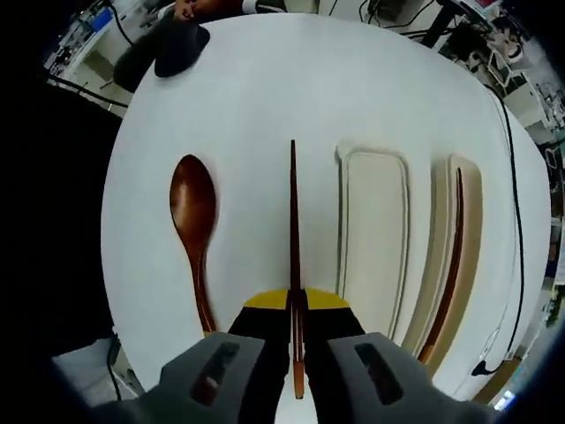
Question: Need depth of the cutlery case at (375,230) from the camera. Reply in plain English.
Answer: The distance from the camera to the cutlery case at (375,230) is 0.123m.

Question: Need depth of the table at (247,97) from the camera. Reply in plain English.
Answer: The distance from the camera to the table at (247,97) is 0.134m.

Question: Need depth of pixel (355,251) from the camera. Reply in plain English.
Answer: The distance from the camera to pixel (355,251) is 0.122m.

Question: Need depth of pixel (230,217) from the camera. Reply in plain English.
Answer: The distance from the camera to pixel (230,217) is 0.126m.

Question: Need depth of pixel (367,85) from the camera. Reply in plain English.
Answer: The distance from the camera to pixel (367,85) is 0.136m.

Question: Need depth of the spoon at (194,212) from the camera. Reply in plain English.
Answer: The distance from the camera to the spoon at (194,212) is 0.113m.

